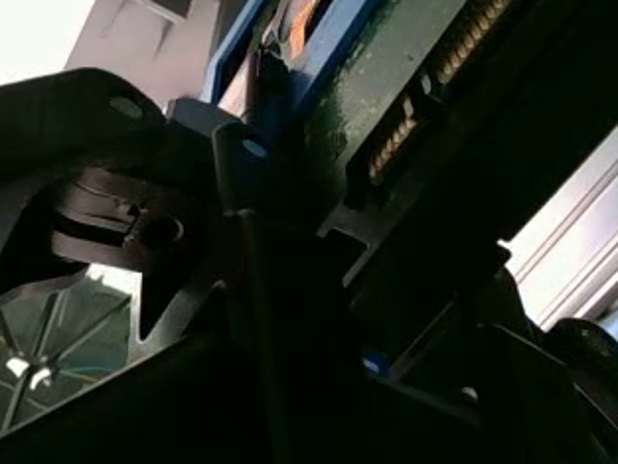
Q1. At what distance from the camera does the disk at (x=470, y=18) appear?
(A) 17.9 cm (B) 10.6 cm
A1. B

Q2. Please report the distance between the lens and the spot at pixel (x=457, y=459).
(A) 3.9 cm (B) 1.8 cm (C) 8.5 cm
A2. C

Q3. What's the camera's distance to the spot at pixel (x=99, y=91)?
(A) 5.8 cm (B) 10.8 cm
A3. B

Q4. How far does the spot at pixel (x=427, y=123) lie from the point of view of this shot?
(A) 10.9 cm (B) 5.5 cm (C) 2.8 cm (D) 21.5 cm
A4. A

Q5. What's the depth of the spot at pixel (x=196, y=153) in this frame?
(A) 6.9 cm (B) 4.0 cm (C) 2.3 cm (D) 12.0 cm
A5. D

Q6. the depth at the spot at pixel (x=579, y=326)?
(A) 13.1 cm (B) 23.4 cm
A6. A

Q7. how about the spot at pixel (x=457, y=174), is it farther than 23 cm from the camera
(A) Yes (B) No
A7. B

Q8. What distance is there between the spot at pixel (x=613, y=28) and the disk at (x=470, y=18)?
(A) 1.9 cm (B) 4.1 cm
A8. A

